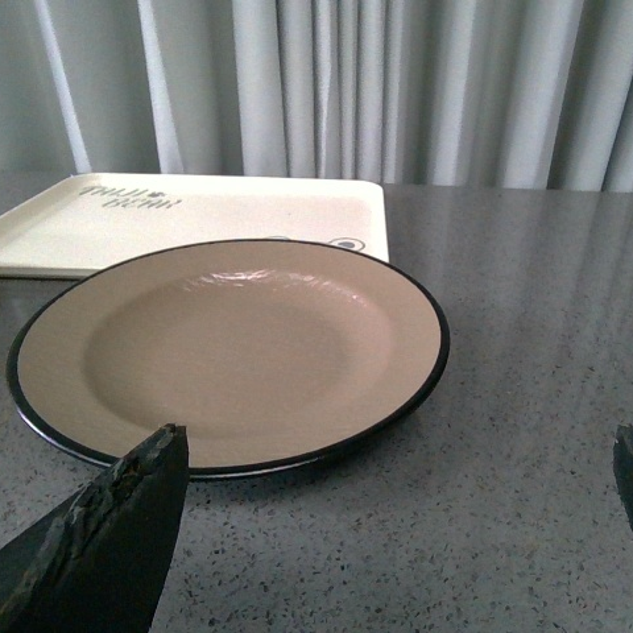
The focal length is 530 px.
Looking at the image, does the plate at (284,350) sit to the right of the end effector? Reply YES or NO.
NO
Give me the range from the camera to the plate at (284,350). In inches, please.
12.6 inches
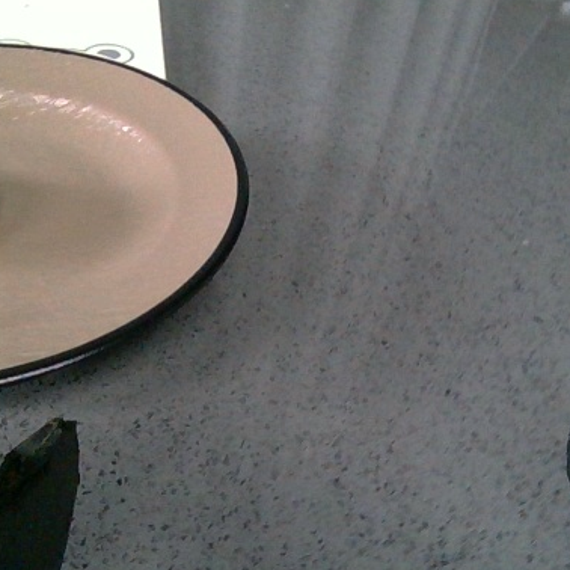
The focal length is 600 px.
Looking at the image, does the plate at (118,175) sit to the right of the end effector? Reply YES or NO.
NO
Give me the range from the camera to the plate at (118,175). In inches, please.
11.3 inches
